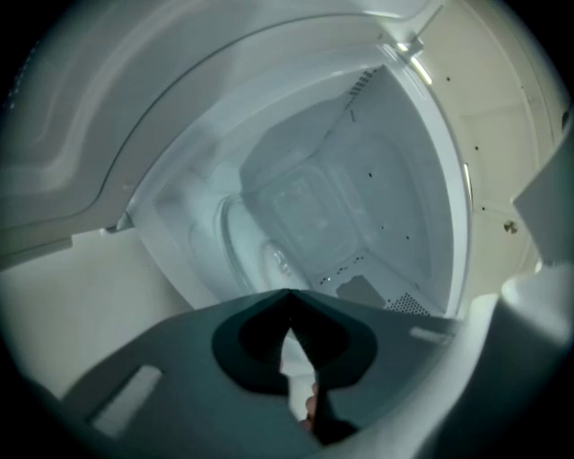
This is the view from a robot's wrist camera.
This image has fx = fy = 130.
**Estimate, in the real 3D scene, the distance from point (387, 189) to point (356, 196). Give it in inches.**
3.3 in

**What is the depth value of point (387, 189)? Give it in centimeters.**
17.0 cm

